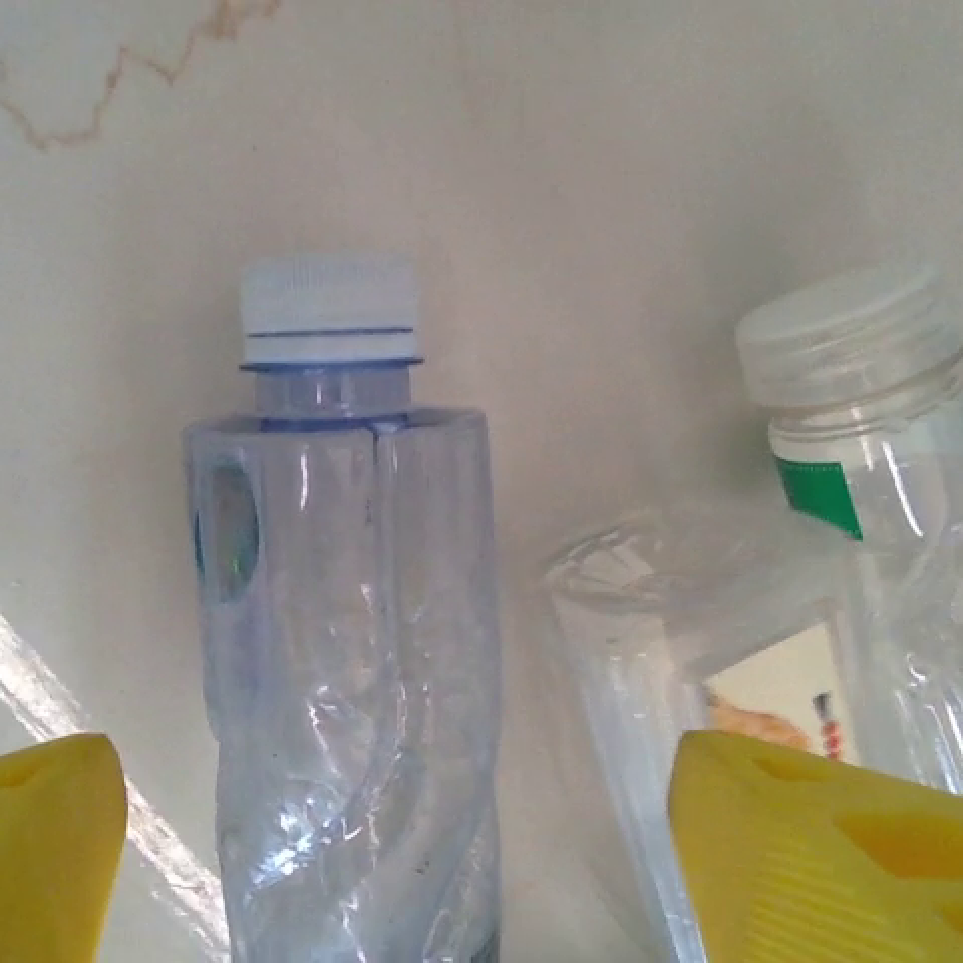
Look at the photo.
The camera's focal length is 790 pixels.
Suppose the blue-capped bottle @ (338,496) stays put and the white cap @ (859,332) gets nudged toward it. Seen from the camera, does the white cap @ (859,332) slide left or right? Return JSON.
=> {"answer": "left"}
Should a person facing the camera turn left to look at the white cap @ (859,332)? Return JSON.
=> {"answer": "yes"}
